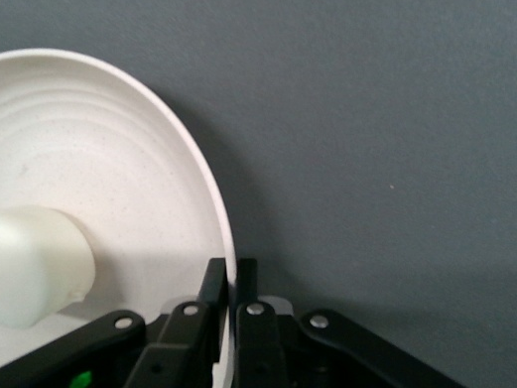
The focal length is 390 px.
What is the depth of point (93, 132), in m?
0.183
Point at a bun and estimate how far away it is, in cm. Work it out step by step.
Location: (9, 264)
Edges: (12, 208), (12, 327)
Size in pixels = 327 - 208 = 119 px
Actual size: about 4.8 cm
Depth = focal length * actual size / size in pixels = 390 * 4.8 / 119 = 15.7 cm
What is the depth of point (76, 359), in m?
0.097
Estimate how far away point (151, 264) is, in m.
0.182
